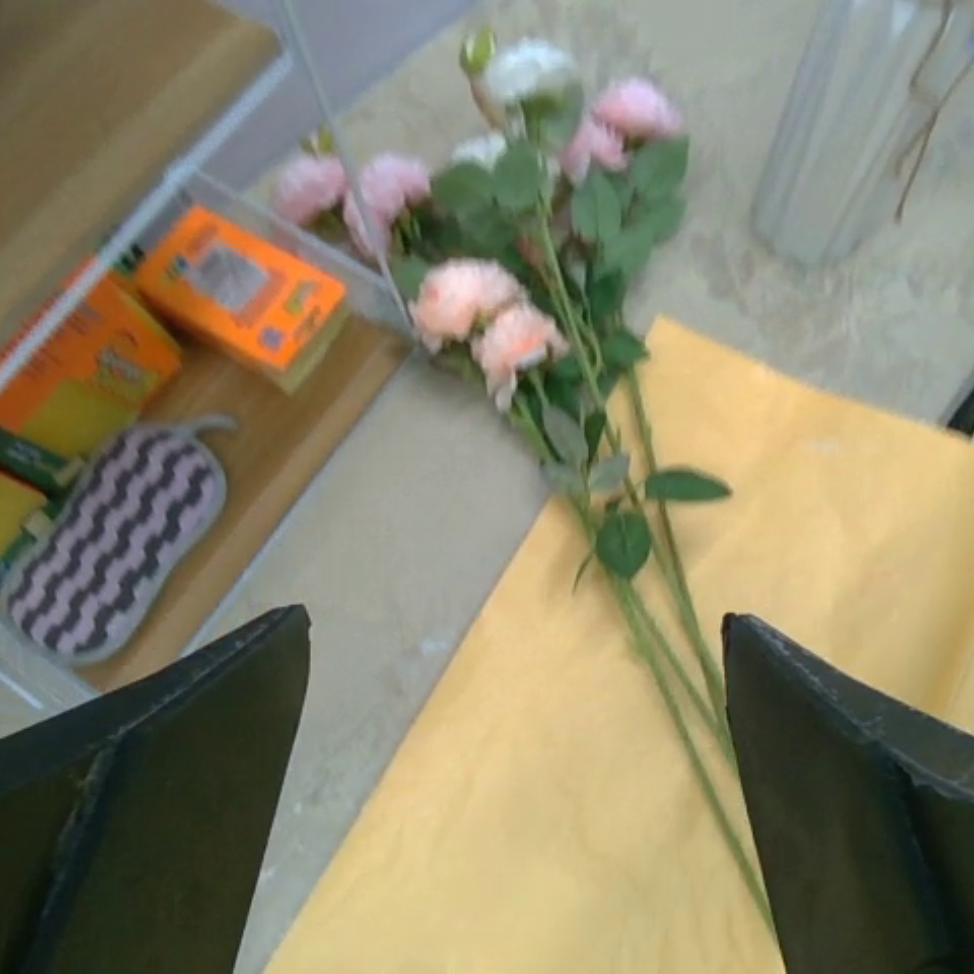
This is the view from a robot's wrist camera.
Moving the paper at (536, 837) over to the striped sponge at (145, 502) requires a horizontal shift in the frame to the left.
Sliding the striped sponge at (145, 502) over to the paper at (536, 837) would move it in the image in this vertical direction: down.
